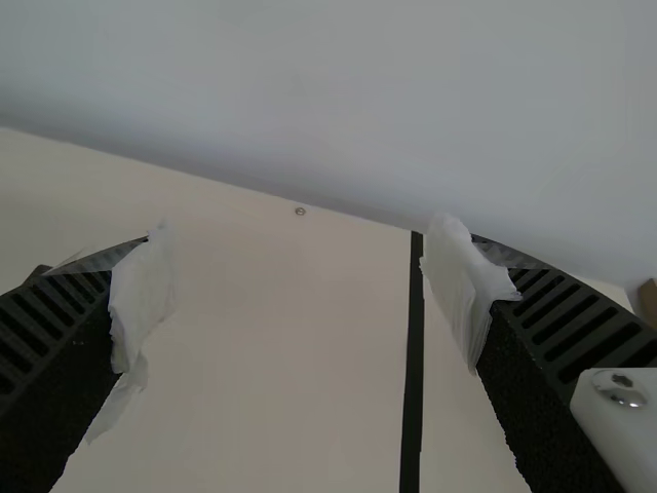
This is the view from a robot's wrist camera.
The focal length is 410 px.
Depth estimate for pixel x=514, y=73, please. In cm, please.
44.7 centimetres from the camera.
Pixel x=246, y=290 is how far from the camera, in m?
0.461 metres.
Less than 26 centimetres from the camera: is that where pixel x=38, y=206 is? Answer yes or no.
No.
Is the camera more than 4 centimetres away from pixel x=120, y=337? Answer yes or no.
Yes.
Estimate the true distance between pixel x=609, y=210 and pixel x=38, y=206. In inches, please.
Just about 29.3 inches.
